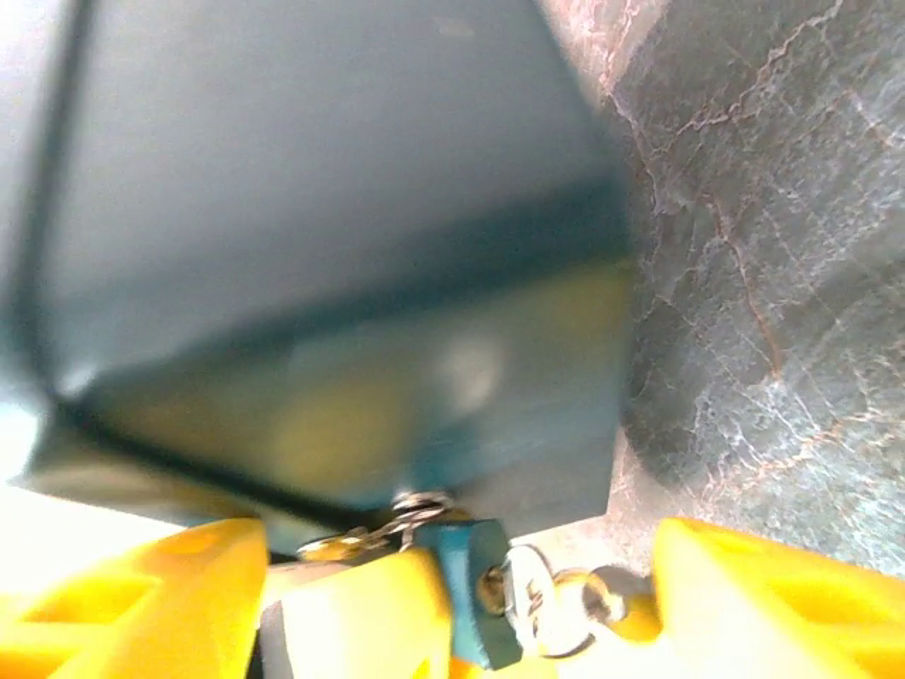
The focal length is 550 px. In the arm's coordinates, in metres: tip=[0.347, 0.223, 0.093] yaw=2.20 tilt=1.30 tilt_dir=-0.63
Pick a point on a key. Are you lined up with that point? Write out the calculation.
Key: at (526, 596)
Going straight down, the gripper lands at: (833, 436)
Gap right in the picture ≈ 0.007 m (as if seen from straight overhead; perspective puts the point's pixel left of the landing spot)
Gap up in the picture ≈ -0.014 m
Picture right, in the arm's axes = (cos(yaw), sin(yaw)) = (cos(2.20), sin(2.20)) = (-0.589, 0.808)
Picture up, in the arm's axes = (-sin(yaw), cos(yaw)) = (-0.808, -0.589)
Move = gap right × picture right + gap up × picture up = 0.007 × (-0.589, 0.808) + (-0.014) × (-0.808, -0.589) = (0.007, 0.014) m
Target = tip + move = (0.347, 0.223) + (0.007, 0.014) = (0.354, 0.237) m
Length of the move = √(0.007² + 0.014²) = 0.016 m
Lined up (within 0.02 m)? 0.016 < 0.02, so yes
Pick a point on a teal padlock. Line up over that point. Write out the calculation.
Teal padlock: at (467, 613)
Going straight down, the gripper lands at: (833, 436)
Gap right in the picture ≈ 0.007 m (as if seen from straight overhead; perspective puts the point's pixel left of the landing spot)
Gap up in the picture ≈ -0.013 m
Picture right, in the arm's axes = (cos(yaw), sin(yaw)) = (cos(2.20), sin(2.20)) = (-0.589, 0.808)
Picture up, in the arm's axes = (-sin(yaw), cos(yaw)) = (-0.808, -0.589)
Move = gap right × picture right + gap up × picture up = 0.007 × (-0.589, 0.808) + (-0.013) × (-0.808, -0.589) = (0.006, 0.013) m
Target = tip + move = (0.347, 0.223) + (0.006, 0.013) = (0.353, 0.236) m
Length of the move = √(0.006² + 0.013²) = 0.014 m
Lined up to begin with (within 0.02 m)? 0.014 < 0.02, so yes
